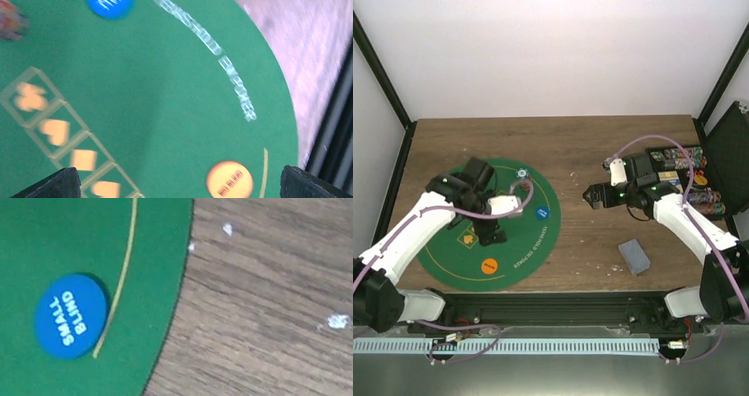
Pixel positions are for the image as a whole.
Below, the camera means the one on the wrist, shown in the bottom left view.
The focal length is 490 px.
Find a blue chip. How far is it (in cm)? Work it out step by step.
Position in the image: (69, 316)
Edge pixels: (57, 358), (84, 274)
Apparent size = sqrt((84 - 57)^2 + (358 - 274)^2) = 88 px
Real size: about 5.0 cm
Depth = focal length * real size / apparent size = 490 * 5.0 / 88 = 27.8 cm
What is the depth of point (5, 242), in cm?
31.5
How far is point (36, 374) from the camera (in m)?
0.28
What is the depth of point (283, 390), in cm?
23.2
